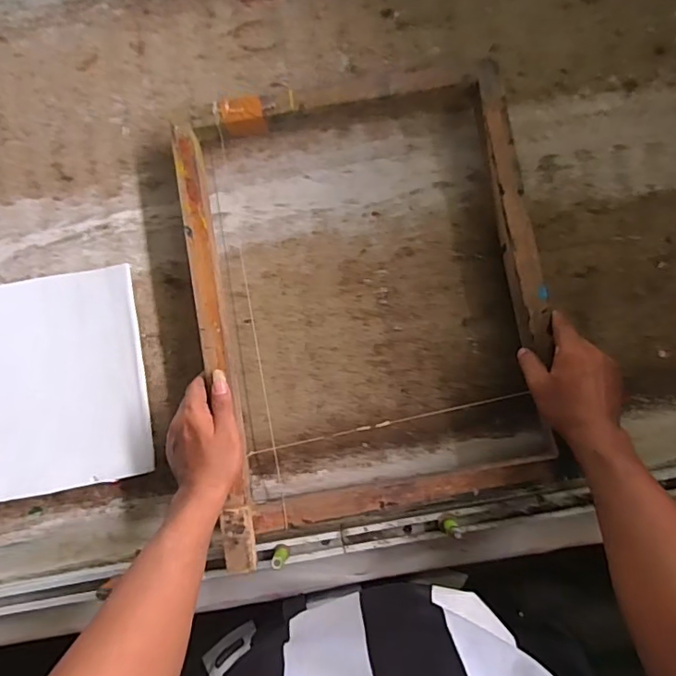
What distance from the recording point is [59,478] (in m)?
0.609

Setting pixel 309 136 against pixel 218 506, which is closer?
pixel 218 506

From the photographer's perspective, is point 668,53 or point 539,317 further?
point 668,53

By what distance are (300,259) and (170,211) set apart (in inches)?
7.18

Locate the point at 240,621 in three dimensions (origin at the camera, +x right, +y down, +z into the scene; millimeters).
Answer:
(-119, 346, 634)

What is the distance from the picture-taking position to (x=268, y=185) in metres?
0.669

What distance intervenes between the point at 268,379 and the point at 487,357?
27.0 cm

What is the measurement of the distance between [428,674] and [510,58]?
0.685 meters

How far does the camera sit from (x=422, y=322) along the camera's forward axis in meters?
0.652

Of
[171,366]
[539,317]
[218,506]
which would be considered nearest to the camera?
[218,506]

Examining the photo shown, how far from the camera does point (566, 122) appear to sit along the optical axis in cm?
68.6

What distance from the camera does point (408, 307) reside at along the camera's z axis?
0.652 metres

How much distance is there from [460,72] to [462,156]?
0.102 metres

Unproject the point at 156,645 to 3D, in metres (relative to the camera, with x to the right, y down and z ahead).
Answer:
(-0.146, 0.247, 0.417)

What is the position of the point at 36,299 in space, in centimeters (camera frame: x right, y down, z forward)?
(-36.9, -4.7, 63.5)

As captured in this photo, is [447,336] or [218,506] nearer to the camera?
[218,506]

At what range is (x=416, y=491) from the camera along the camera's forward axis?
1.863ft

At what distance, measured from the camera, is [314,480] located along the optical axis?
2.050 ft

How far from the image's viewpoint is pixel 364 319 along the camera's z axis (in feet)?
2.115

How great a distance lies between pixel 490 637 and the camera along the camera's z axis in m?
0.394

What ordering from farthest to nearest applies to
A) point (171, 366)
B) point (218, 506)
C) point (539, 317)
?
point (171, 366), point (539, 317), point (218, 506)

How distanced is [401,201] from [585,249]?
24.3 cm
